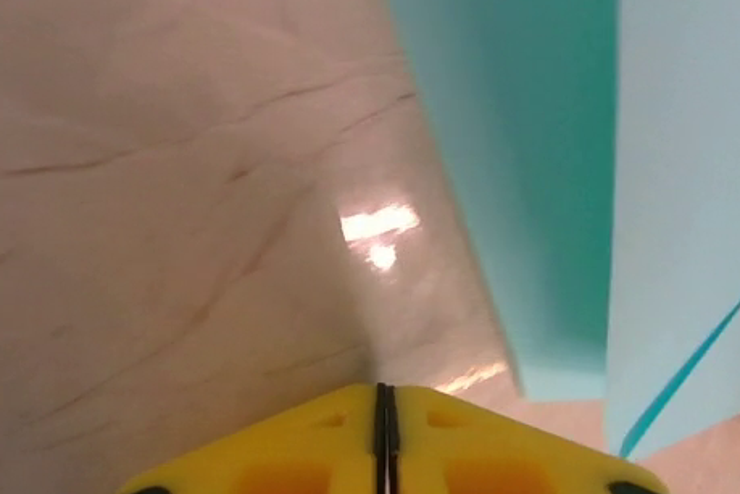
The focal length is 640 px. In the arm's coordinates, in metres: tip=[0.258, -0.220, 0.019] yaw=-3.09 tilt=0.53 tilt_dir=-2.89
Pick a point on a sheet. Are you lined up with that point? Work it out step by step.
Sheet: pixel (713, 81)
Spot straight below the gripper: (375, 404)
Error right in the image: about 0.066 m
Error up in the image: about 0.043 m
Image right, in the arm's axes = (cos(yaw), sin(yaw)) = (cos(-3.09), sin(-3.09)) = (-0.999, -0.052)
Image up, in the arm's axes = (-sin(yaw), cos(yaw)) = (0.052, -0.999)
Move = error right * image right + error up * image up = 0.066 * (-0.999, -0.052) + 0.043 * (0.052, -0.999) = (-0.064, -0.046) m
Goal = tip + move = (0.258, -0.220) + (-0.064, -0.046) = (0.194, -0.266) m
Distance to move = sqrt((-0.064)^2 + (-0.046)^2) = 0.079 m
Lined up (within 0.02 m)? 0.079 >= 0.02, so no
